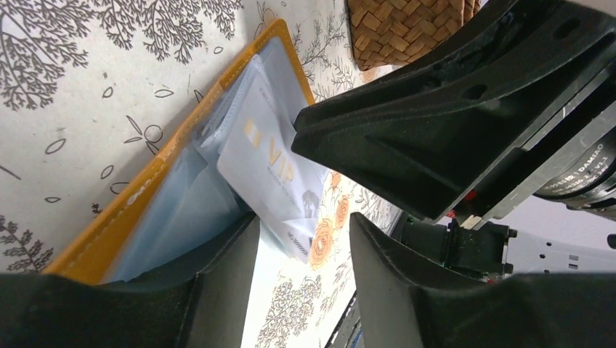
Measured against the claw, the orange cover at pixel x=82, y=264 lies left.
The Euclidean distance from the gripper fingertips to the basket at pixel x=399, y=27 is 15.9 centimeters.
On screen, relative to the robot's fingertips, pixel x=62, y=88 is higher.
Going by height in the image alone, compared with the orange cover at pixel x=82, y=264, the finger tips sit higher.
